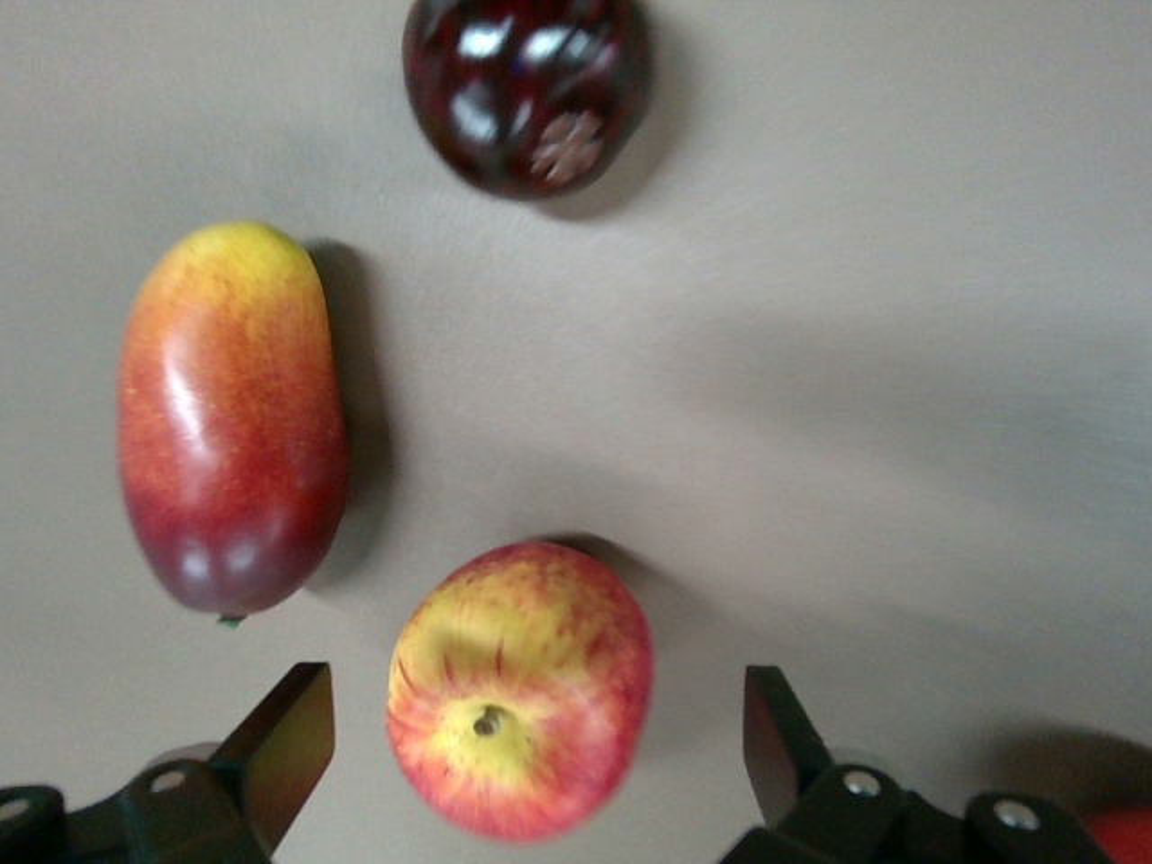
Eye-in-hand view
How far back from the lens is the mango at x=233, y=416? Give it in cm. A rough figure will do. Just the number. 19
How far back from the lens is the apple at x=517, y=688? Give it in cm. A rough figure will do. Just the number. 17
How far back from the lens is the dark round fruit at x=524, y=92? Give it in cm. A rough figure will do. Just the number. 15
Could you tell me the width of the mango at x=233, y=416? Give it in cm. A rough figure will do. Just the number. 6
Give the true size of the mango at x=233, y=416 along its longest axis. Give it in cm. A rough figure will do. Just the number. 11
